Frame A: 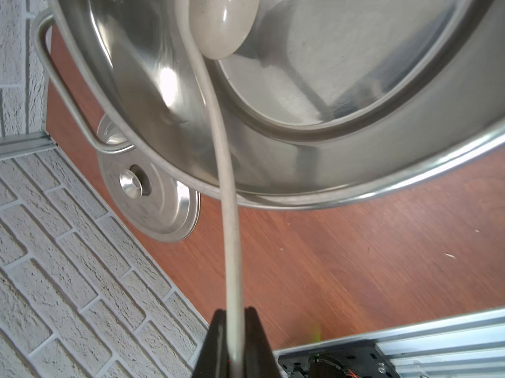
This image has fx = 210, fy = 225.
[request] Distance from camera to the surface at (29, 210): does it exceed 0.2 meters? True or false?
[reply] True
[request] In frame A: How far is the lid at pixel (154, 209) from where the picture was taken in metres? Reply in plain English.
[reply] Looks like 0.403 meters.
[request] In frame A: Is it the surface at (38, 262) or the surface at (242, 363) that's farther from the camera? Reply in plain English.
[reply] Probably the surface at (38, 262).
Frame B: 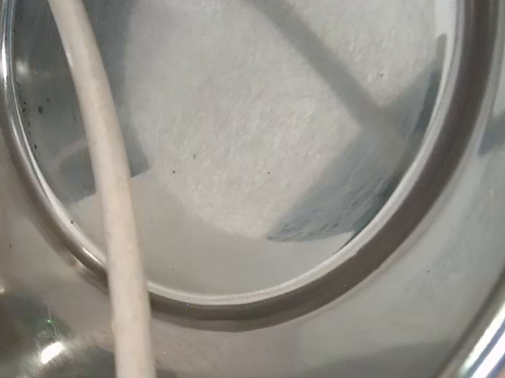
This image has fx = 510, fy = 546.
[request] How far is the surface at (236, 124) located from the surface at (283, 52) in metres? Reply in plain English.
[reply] ~0.037 meters
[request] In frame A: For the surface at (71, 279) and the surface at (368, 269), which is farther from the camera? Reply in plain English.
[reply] The surface at (71, 279) is the more distant one.
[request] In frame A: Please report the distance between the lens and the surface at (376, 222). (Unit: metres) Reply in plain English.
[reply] It's roughly 0.263 meters from the lens.
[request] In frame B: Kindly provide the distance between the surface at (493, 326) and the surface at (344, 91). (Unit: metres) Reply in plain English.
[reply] Looks like 0.167 meters.
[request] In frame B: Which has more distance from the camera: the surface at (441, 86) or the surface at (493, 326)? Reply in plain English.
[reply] That's the surface at (441, 86).
